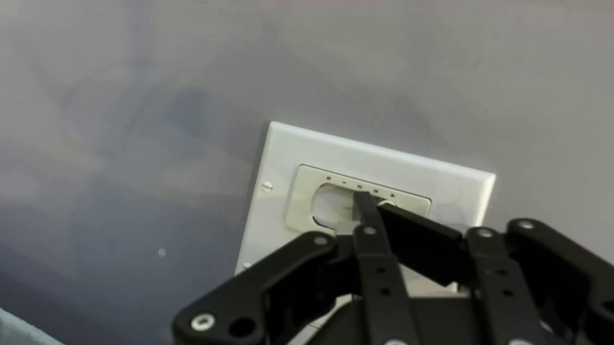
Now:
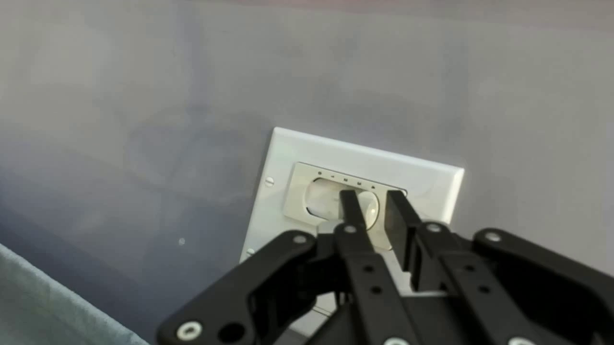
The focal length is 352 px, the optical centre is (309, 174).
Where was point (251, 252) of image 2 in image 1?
[247, 266]
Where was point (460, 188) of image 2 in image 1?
[491, 196]
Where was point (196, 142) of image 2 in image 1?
[172, 137]
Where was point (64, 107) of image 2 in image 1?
out of view
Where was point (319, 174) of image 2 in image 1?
[328, 179]
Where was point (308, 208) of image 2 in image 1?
[314, 217]
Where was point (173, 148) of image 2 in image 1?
[144, 145]
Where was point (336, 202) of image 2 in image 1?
[348, 211]
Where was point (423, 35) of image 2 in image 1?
[450, 17]
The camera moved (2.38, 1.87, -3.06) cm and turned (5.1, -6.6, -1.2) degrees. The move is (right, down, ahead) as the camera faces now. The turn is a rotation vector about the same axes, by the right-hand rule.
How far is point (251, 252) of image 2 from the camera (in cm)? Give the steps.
In image 1: (247, 266)
Lens distortion: small
With the camera's turn undone = (247, 266) rotated by (-5.1, 6.6, 1.2) degrees = (285, 298)
Parallax in y = 298 - 252 = 46 px
Pixels from centre = 298 - 174 = 124 px
Depth = (focal length × move down - pixels from centre × move ahead) / parallax = (352 × 1.87 - 124 × (-3.06)) / 46 = (658.24 - (-379.44)) / 46 = 1037.68 / 46 = 22.6 cm
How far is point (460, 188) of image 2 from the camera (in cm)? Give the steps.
In image 1: (491, 196)
Lens distortion: small
With the camera's turn undone = (491, 196) rotated by (-5.1, 6.6, 1.2) degrees = (547, 235)
Parallax in x = 547 - 460 = 87 px
Pixels from centre = 547 - 309 = 238 px
Depth = (focal length × move right - pixels from centre × move ahead) / parallax = (352 × 2.38 - 238 × (-3.06)) / 87 = (837.76 - (-728.28)) / 87 = 1566.04 / 87 = 18.0 cm
